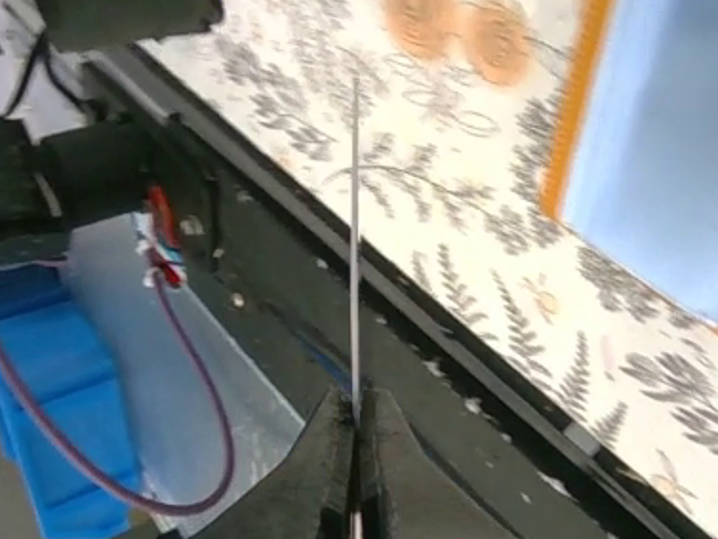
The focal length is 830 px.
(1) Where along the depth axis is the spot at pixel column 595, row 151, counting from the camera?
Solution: 9.5 inches
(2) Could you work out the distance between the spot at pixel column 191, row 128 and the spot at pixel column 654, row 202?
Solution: 13.2 inches
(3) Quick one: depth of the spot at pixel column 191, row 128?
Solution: 19.8 inches
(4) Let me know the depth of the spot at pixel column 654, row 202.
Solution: 9.1 inches
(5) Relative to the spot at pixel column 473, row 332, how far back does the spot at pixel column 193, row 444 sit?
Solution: 15.1 inches
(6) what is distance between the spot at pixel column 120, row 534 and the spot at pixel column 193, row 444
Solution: 12.0 inches
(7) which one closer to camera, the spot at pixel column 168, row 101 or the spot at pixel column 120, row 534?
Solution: the spot at pixel column 168, row 101
